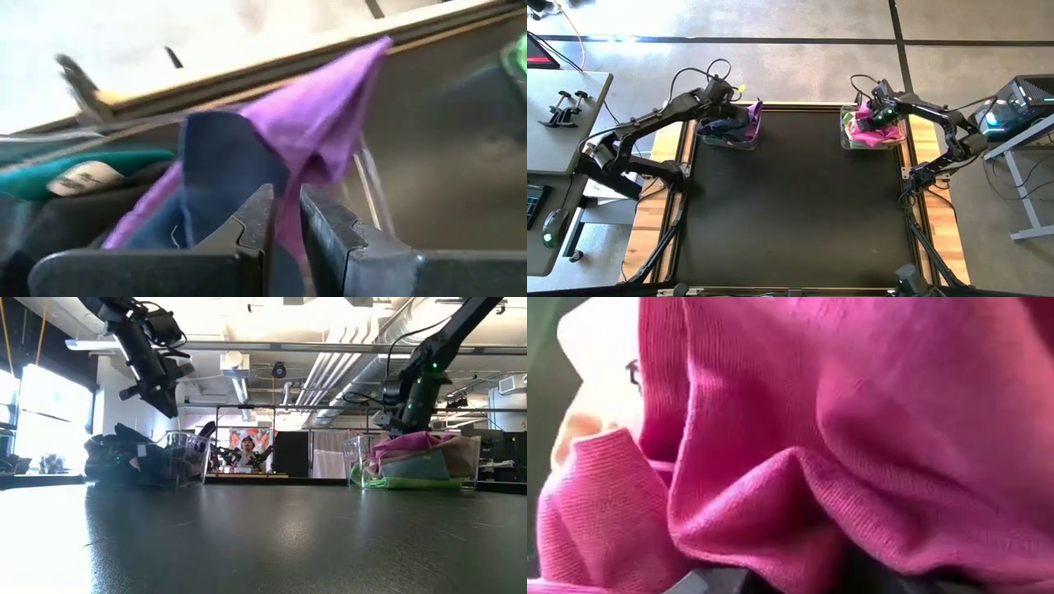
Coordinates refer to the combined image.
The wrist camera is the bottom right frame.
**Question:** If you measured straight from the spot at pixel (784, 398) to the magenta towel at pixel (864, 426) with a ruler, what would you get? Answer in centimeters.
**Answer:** 1.9 cm

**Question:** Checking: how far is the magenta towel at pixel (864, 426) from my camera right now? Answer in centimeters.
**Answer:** 7.7 cm

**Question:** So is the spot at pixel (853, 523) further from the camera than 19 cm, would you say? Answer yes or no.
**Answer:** no

